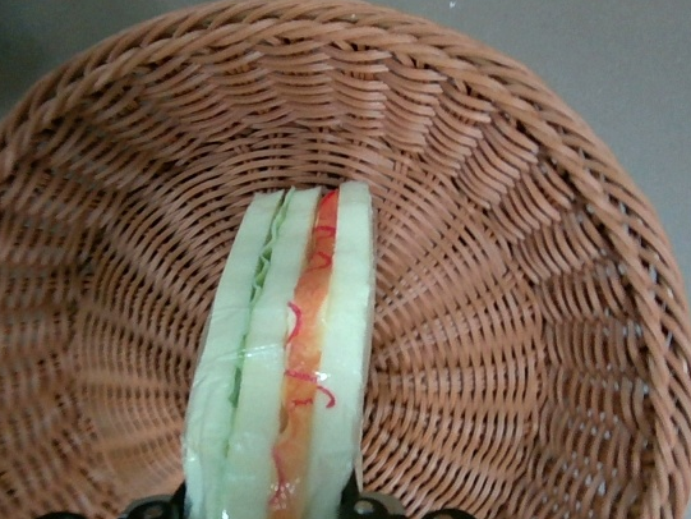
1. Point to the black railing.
I can't tell, because I don't see any black railing.
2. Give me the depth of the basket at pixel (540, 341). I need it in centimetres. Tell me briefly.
Close to 20.8 cm.
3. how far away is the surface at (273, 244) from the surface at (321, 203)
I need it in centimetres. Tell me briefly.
Looks like 2.5 cm.
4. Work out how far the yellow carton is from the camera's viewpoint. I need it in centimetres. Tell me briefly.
I'd need a view that shows the yellow carton, and this one doesn't.
